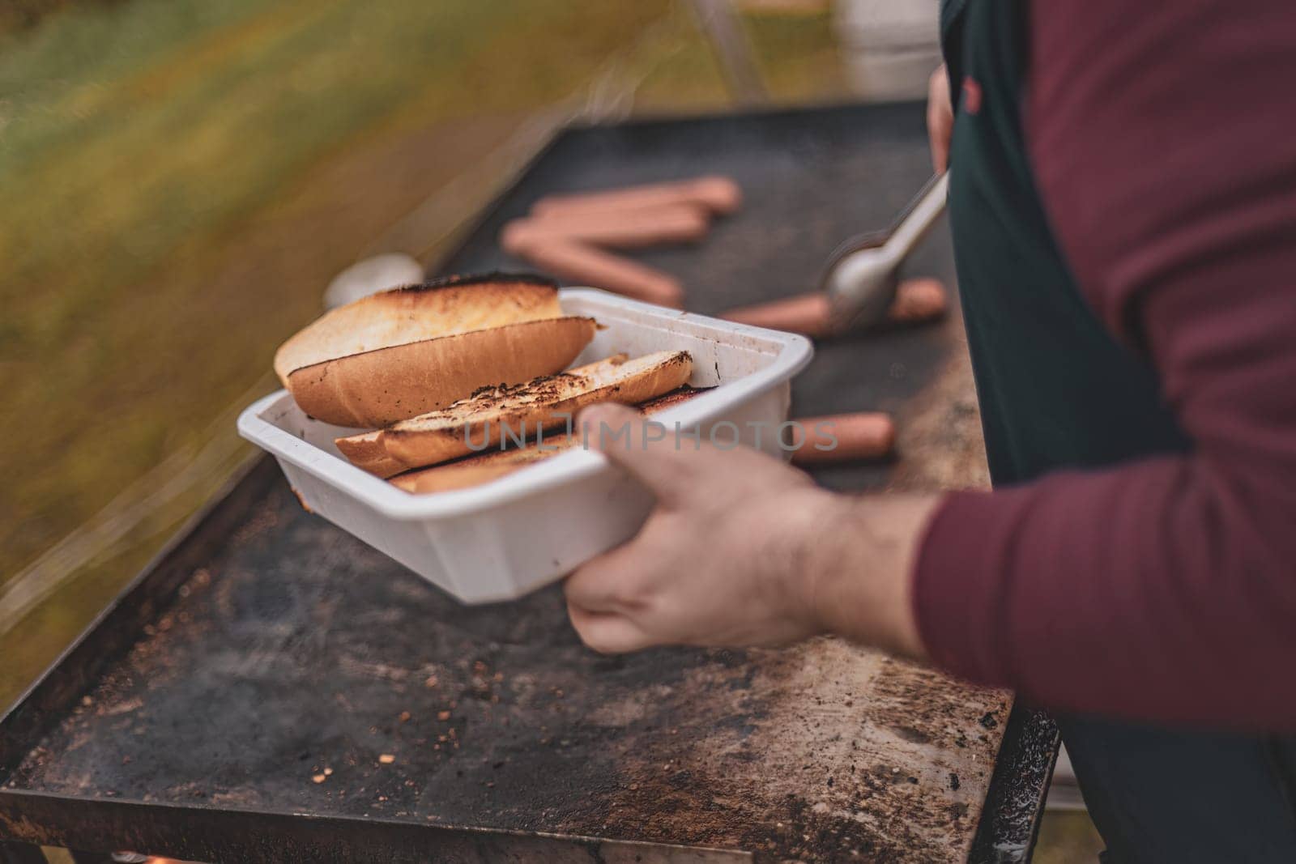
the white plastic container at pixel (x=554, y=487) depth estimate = 59 cm
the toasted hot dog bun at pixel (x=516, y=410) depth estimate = 66 cm
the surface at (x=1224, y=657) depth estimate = 44 cm
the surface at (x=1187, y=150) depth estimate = 42 cm
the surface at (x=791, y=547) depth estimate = 52 cm
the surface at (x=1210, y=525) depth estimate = 44 cm
